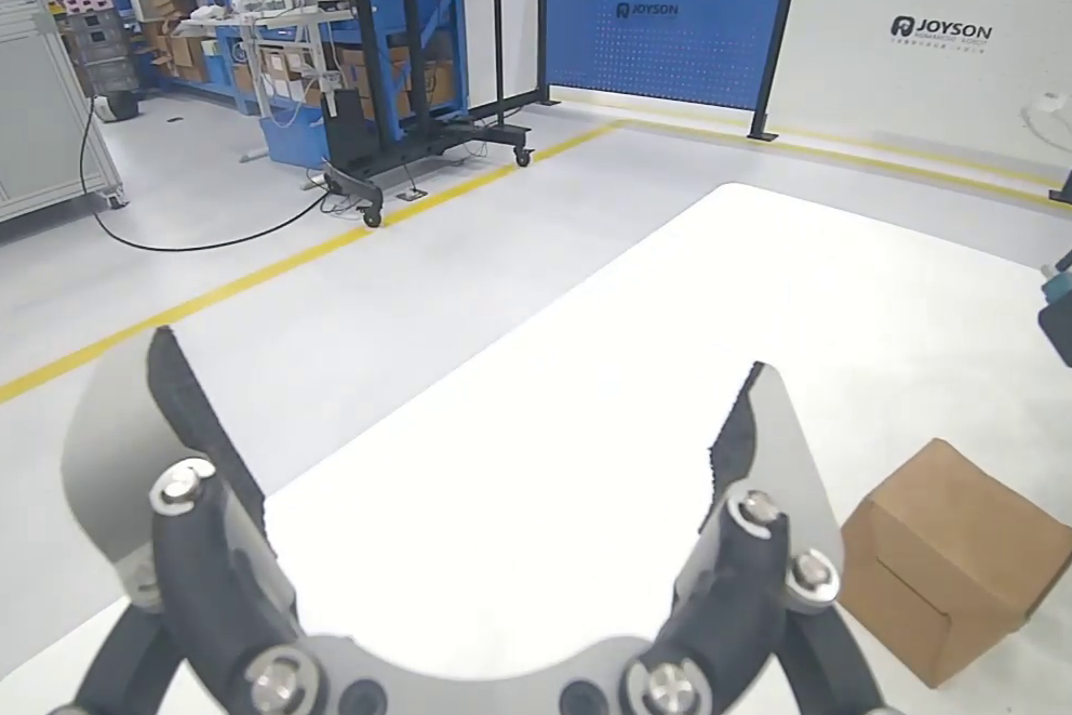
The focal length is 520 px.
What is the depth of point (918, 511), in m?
0.254
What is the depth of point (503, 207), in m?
2.248
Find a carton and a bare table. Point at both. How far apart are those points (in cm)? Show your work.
Carton: pixel (954, 556), depth ≈ 23.5 cm
Bare table: pixel (793, 280), depth ≈ 57.8 cm
Gap in the image plane ≈ 21.5 cm
Depth gap = 57.8 − 23.5 = 34.3 cm
Distance = √(gap in the image plane² + depth gap²) = √(21.5² + 34.3²) = 40.5 cm
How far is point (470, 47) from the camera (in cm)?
303.3
